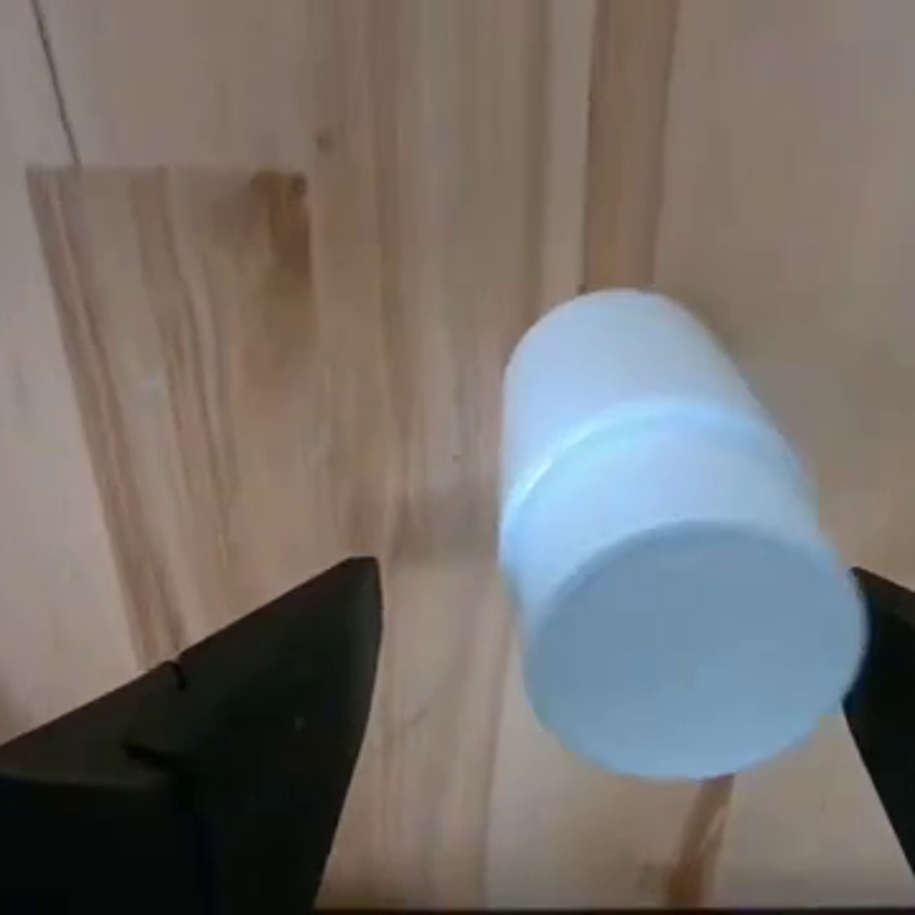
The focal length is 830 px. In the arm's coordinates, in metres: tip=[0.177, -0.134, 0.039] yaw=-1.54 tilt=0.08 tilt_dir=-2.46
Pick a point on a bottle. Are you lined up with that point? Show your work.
Bottle: at (674, 598)
Going straight down, the gripper lands at: (616, 608)
Offset right in the image: about 0.003 m
Offset up in the image: about 0.012 m
Image right, in the arm's axes = (cos(yaw), sin(yaw)) = (cos(-1.54), sin(-1.54)) = (0.031, -1.000)
Image up, in the arm's axes = (-sin(yaw), cos(yaw)) = (1.000, 0.031)
Move = offset right * image right + offset up * image up = 0.003 * (0.031, -1.000) + 0.012 * (1.000, 0.031) = (0.012, -0.003) m
Goal = tip + move = (0.177, -0.134) + (0.012, -0.003) = (0.189, -0.137) m
Length of the move = sqrt(0.012^2 + (-0.003)^2) = 0.012 m
Lined up (within 0.02 m)? 0.012 < 0.02, so yes
